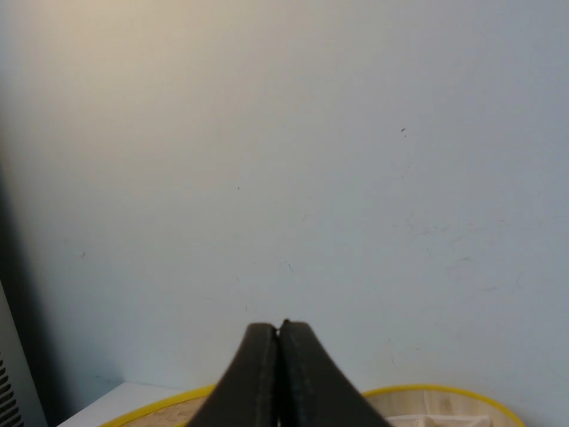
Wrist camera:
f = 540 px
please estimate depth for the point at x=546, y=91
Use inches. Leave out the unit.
21.6

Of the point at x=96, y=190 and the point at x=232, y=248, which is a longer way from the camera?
point at x=96, y=190

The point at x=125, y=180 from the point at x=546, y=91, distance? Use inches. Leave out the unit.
25.3

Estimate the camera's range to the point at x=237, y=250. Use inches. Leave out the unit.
32.3

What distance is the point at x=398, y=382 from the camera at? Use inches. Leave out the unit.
28.9

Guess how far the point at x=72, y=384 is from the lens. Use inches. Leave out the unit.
46.7

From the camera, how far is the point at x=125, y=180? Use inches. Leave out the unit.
35.7

